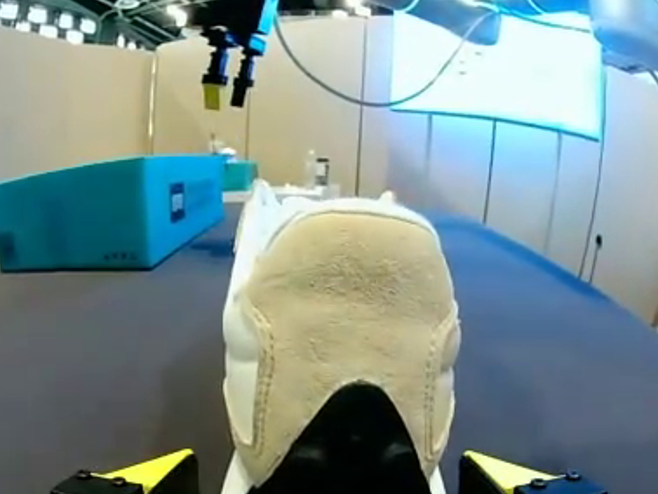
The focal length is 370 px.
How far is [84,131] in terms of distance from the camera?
2.090 m

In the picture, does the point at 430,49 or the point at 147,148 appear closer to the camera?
the point at 430,49

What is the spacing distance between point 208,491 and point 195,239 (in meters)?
0.497

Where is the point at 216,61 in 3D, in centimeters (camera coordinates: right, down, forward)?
(-13.3, -23.1, 39.4)

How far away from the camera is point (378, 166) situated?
228.7 centimetres

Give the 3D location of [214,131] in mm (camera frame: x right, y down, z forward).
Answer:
(-822, -877, 2536)

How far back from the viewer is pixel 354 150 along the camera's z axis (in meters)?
2.308

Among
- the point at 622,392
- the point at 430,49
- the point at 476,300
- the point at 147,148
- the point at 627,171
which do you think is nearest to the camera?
the point at 622,392

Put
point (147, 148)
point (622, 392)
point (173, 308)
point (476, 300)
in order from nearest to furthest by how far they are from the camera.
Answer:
point (622, 392)
point (173, 308)
point (476, 300)
point (147, 148)

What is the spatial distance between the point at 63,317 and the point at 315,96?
2.282m

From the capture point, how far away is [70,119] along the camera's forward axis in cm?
194.5

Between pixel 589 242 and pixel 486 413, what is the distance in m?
2.533

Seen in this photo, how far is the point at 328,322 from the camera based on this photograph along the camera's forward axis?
0.082m

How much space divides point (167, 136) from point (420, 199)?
6.408ft

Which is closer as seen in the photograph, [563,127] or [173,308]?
[173,308]

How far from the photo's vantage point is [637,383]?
0.213 metres

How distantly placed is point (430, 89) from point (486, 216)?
35.34 inches

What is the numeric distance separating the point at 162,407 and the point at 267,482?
0.129 metres

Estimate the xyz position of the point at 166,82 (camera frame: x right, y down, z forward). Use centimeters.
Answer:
(-126.4, -136.8, 253.3)

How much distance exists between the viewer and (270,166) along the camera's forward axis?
97.99 inches

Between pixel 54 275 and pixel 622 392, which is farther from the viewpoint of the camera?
pixel 54 275

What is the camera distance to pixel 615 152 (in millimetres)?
1895

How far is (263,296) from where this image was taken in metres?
0.085
